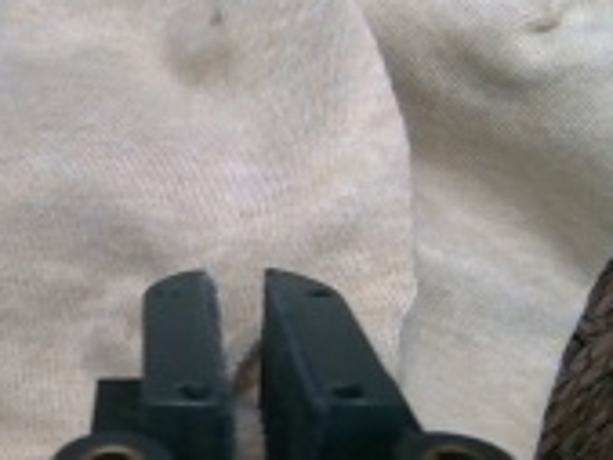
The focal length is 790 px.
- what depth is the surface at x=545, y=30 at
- approx. 140 millimeters
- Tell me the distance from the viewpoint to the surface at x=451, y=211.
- approx. 150 millimeters
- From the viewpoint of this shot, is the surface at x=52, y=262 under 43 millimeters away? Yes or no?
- no
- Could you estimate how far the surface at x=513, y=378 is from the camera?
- approx. 144 millimeters
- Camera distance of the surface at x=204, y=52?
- approx. 146 millimeters
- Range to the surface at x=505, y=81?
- approx. 141 millimeters
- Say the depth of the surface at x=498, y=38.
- approx. 140 millimeters
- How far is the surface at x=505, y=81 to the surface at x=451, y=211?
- approx. 24 millimeters
